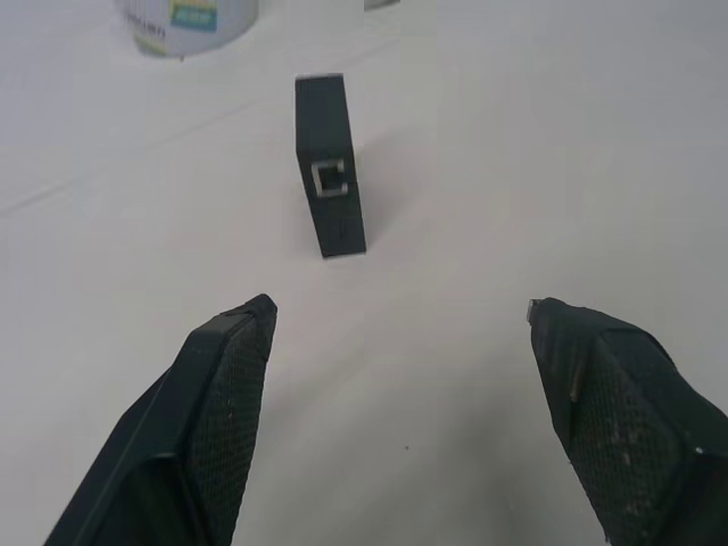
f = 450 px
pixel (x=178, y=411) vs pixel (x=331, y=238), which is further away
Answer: Pixel (x=331, y=238) sits farther back.
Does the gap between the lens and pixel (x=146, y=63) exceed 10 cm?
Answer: Yes.
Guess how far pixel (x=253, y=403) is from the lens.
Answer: I'd estimate 8.5 cm.
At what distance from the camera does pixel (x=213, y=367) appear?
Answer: Pixel (x=213, y=367) sits about 6.8 cm away.
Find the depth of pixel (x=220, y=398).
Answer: Estimated at 6.8 cm.
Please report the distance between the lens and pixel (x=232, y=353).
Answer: The camera is 7.5 cm from pixel (x=232, y=353).
